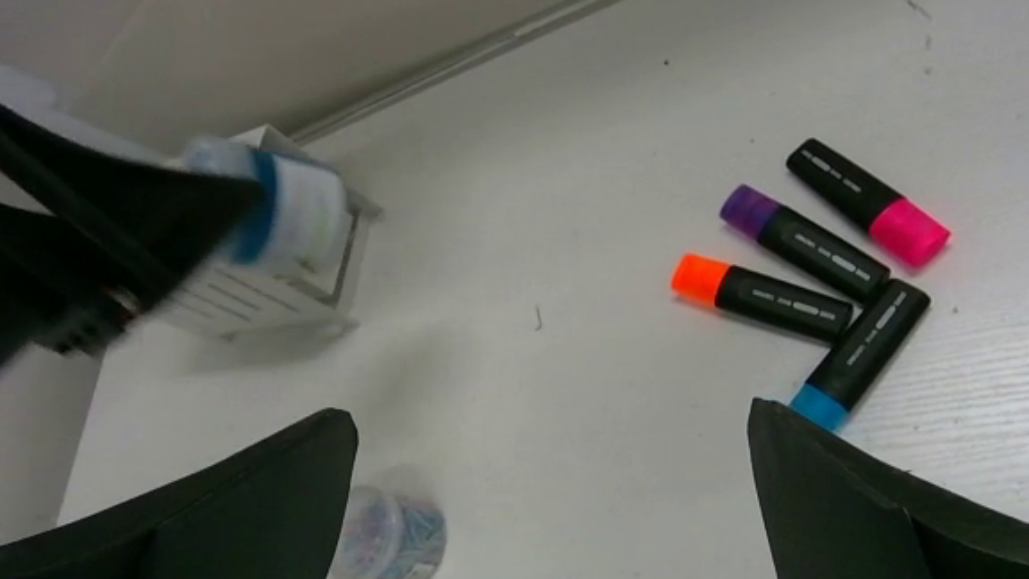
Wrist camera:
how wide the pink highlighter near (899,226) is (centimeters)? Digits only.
2.6

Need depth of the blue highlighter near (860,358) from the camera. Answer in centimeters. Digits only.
35.7

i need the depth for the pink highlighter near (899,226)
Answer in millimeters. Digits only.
370

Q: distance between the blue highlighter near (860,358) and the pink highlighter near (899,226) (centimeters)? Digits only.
7.5

